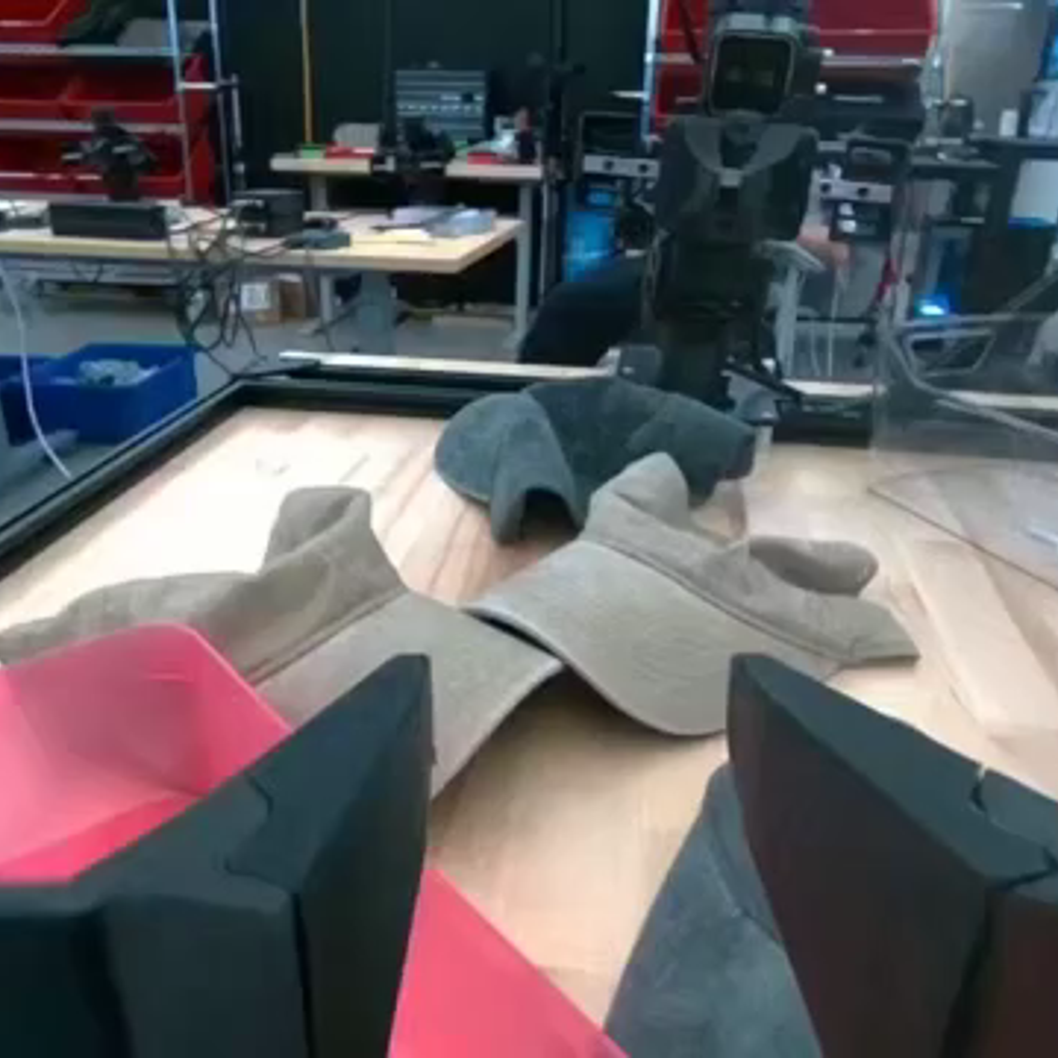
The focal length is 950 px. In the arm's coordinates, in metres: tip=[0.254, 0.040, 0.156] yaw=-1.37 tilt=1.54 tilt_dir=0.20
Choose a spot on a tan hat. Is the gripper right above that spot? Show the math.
Tan hat: pixel (656, 601)
Spot straight below the gripper: below the picture
Offset right in the picture ~ 0.061 m
Offset up in the picture ~ 0.280 m
Picture right, in the arm's axes = (cos(yaw), sin(yaw)) = (cos(-1.37), sin(-1.37)) = (0.199, -0.980)
Picture up, in the arm's axes = (-sin(yaw), cos(yaw)) = (0.980, 0.199)
Move = offset right * picture right + offset up * picture up = 0.061 * (0.199, -0.980) + 0.280 * (0.980, 0.199) = (0.287, -0.004) m
Goal = tip + move = (0.254, 0.040) + (0.287, -0.004) = (0.541, 0.036) m
Distance to move = sqrt(0.287**2 + (-0.004)**2) = 0.287 m
Lined up (within 0.02 m)? 0.287 >= 0.02, so no
